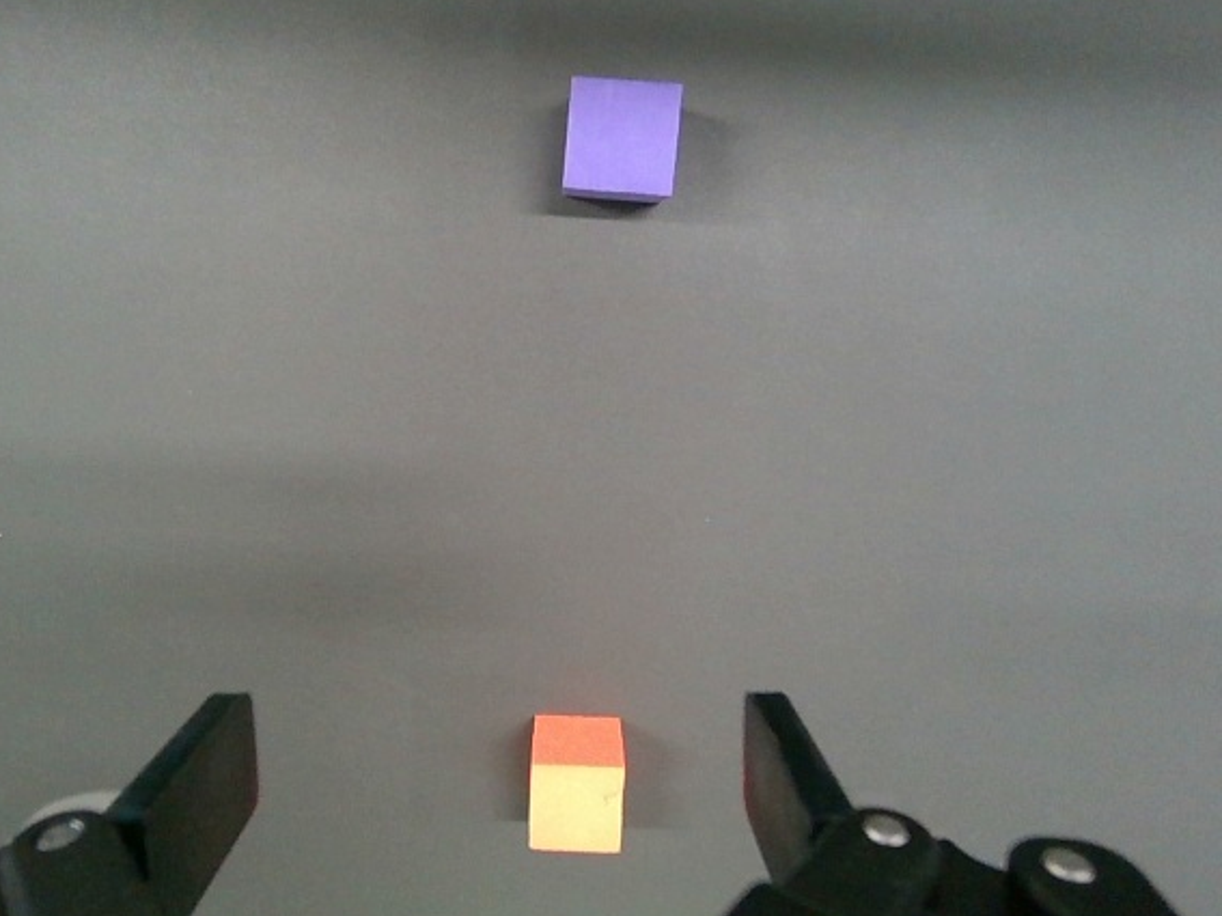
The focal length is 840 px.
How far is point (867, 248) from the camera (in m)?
0.53
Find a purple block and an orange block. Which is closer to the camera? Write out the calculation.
Purple block: pixel (621, 121), depth ~ 46.2 cm
Orange block: pixel (578, 748), depth ~ 55.1 cm
Comparison: 46.2 < 55.1
Answer: purple block
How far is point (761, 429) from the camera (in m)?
0.55
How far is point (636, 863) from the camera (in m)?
0.61
